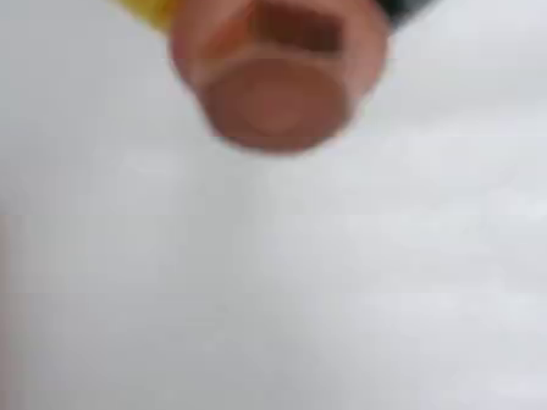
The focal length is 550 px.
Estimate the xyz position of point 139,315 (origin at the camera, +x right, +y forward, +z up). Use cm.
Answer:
(-4.4, 18.7, -3.6)

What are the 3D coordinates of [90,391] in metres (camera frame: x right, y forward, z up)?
(-0.063, 0.198, -0.064)

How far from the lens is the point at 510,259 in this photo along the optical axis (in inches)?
6.73

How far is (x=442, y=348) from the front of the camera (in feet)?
0.603

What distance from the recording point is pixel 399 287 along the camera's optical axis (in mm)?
177

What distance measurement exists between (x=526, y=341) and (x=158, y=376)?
123 mm

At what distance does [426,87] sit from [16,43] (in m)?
0.116

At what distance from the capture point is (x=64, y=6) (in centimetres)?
15.3

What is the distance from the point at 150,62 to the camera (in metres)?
0.157

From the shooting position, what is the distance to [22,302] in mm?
187

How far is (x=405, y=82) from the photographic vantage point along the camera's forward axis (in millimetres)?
154

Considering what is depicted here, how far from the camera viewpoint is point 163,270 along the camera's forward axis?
0.180 m

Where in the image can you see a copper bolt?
(280, 66)

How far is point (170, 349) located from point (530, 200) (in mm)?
124

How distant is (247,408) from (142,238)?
70 mm
